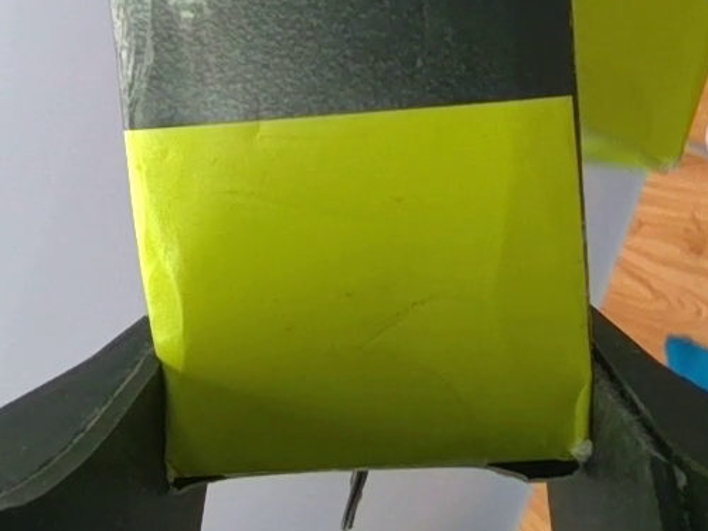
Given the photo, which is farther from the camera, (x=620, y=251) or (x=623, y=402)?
(x=620, y=251)

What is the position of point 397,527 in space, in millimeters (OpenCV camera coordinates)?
(46, 271, 978)

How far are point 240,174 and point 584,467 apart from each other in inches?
1.90

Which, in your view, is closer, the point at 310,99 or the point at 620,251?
the point at 310,99

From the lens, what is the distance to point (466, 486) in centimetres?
97.9

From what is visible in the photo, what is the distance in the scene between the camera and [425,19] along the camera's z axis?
0.098 m

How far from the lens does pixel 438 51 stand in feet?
0.323

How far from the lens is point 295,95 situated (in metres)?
0.100

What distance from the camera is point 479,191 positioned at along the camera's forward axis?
10.1cm

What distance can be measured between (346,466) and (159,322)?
0.027 metres

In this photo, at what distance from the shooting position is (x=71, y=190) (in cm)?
80.4

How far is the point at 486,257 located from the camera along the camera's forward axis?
4.03 inches

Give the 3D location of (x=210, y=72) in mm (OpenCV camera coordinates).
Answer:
(-16, -21, 101)

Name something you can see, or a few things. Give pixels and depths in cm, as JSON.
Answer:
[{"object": "black box", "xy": [341, 106], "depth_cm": 10.0}]

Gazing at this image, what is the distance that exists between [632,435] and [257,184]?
1.86 inches

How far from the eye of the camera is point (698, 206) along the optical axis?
83.6cm

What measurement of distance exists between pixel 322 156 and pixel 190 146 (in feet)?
0.049
